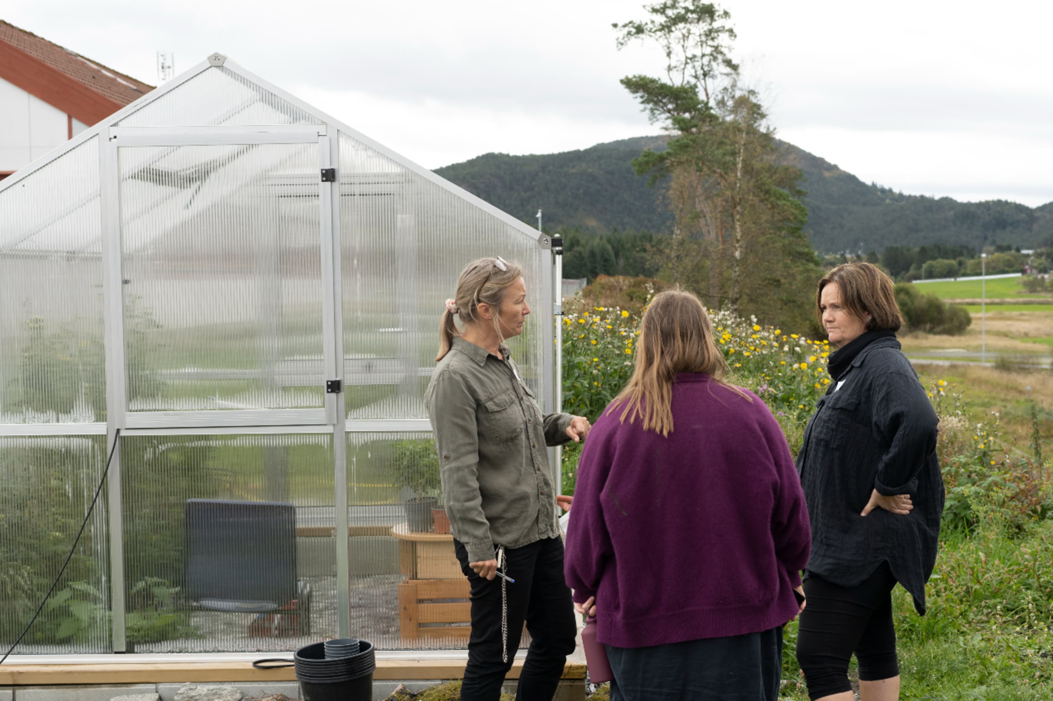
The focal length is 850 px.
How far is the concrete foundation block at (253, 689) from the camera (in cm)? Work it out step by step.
Endpoints: (208, 685), (299, 685)
Physical size ≈ 39.3 cm
Apparent size = 299 - 208 = 91 px
Distance = focal length × physical size / apparent size = 850 × 39.3 / 91 = 367.1 cm
